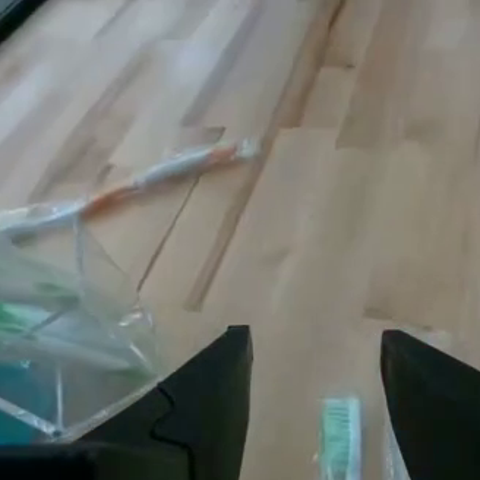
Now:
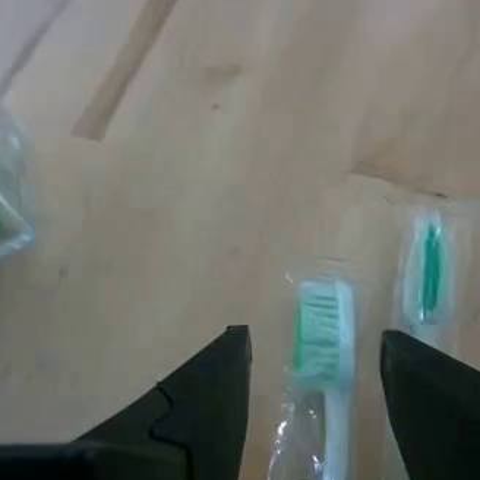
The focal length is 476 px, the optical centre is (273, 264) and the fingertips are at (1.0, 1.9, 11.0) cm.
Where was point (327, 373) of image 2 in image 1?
[344, 459]
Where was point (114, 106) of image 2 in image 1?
[208, 287]
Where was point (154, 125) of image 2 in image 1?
[233, 297]
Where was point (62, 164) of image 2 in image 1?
[177, 330]
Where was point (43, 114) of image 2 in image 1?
[164, 299]
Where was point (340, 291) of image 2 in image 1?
[351, 404]
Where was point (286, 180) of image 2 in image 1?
[318, 327]
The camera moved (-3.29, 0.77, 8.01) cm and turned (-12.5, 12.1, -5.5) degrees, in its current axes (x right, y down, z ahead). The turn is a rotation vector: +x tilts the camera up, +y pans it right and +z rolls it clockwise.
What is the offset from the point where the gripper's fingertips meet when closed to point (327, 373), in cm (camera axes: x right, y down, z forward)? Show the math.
In image 1: (344, 459)
Lens distortion: small
Without the rotation = (344, 459) rotated by (12.5, -12.1, 5.5) degrees = (228, 346)
Parallax in x = 228 - 327 = -99 px
Pixels from centre = 228 - 273 = -45 px
Depth = (focal length * move right - pixels from centre * move ahead) / parallax = (476 * (-3.29) - (-45) * 8.01) / (-99) = (-1566.04 - (-360.45)) / (-99) = -1205.59 / (-99) = 12.2 cm
Right of the camera = (x - centre x) * depth / focal length = (327 - 273) * 12.2 / 476 = 1.4 cm
Down from the camera = (y - centre y) * depth / focal length = (373 - 264) * 12.2 / 476 = 2.8 cm
Offset = (right, down, depth) - fingertips = (1.4, 2.8, 12.2) - (1.0, 1.9, 11.0) = (0.4, 0.9, 1.2) cm
Would closing now pinch that exact spot? maybe
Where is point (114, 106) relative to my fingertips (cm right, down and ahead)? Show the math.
In image 1: (208, 287)
Lens distortion: small
Without the rotation = (208, 287) rotated by (12.5, -12.1, 5.5) degrees = (102, 169)
Parallax in y = 169 - 106 = 63 px
Pixels from centre = 169 - 264 = -95 px
Depth = (focal length * move down - pixels from centre * move ahead) / parallax = (476 * 0.77 - (-95) * 8.01) / 63 = (366.52 - (-760.95)) / 63 = 1127.47 / 63 = 17.9 cm
Right of the camera = (x - centre x) * depth / focal length = (114 - 273) * 17.9 / 476 = -6.0 cm
Down from the camera = (y - centre y) * depth / focal length = (106 - 264) * 17.9 / 476 = -5.9 cm
Offset = (right, down, depth) - fingertips = (-6.0, -5.9, 17.9) - (1.0, 1.9, 11.0) = (-7.0, -7.8, 6.9) cm
Would closing now pinch that exact spot? no
